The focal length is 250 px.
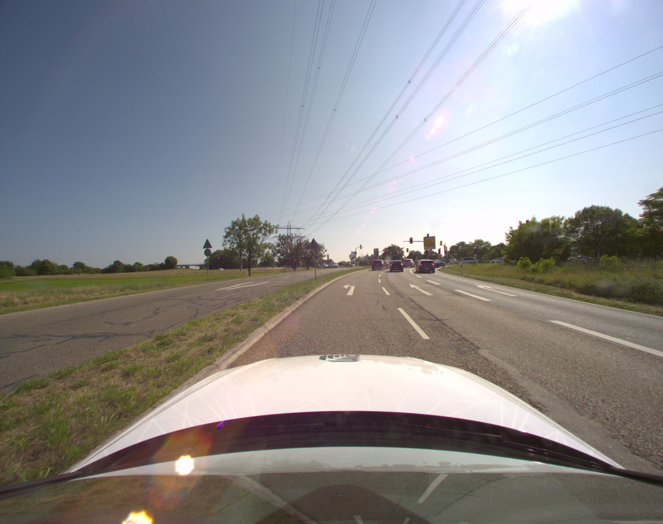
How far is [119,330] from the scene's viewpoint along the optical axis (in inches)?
220

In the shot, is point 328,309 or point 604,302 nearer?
point 328,309

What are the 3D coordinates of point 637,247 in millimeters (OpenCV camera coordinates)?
(37049, -1592, 30508)

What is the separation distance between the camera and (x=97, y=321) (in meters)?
6.64

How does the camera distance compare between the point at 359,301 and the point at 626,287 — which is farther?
the point at 626,287

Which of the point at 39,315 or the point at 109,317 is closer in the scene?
the point at 109,317

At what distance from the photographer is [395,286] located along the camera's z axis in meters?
13.9

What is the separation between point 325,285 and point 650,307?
1232 centimetres

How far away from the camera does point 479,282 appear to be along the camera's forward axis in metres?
15.7

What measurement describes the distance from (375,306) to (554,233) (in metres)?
38.9

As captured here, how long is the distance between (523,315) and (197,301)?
1084 centimetres

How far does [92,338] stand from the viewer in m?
5.10

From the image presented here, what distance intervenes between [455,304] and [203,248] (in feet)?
61.0

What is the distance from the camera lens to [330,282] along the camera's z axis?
53.2 feet

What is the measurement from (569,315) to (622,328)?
1250mm

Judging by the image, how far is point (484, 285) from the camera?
13.6 m

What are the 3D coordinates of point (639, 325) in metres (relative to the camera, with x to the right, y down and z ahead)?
(6.83, 1.43, 5.59)

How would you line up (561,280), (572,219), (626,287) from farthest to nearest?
(572,219) > (561,280) > (626,287)

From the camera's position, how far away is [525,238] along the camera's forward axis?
1423 inches

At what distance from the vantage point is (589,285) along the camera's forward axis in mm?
11120

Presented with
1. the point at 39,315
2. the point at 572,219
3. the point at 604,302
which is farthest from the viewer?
the point at 572,219

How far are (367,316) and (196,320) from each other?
4112 millimetres

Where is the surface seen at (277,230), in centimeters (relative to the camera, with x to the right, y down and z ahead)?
(-717, -367, 3032)
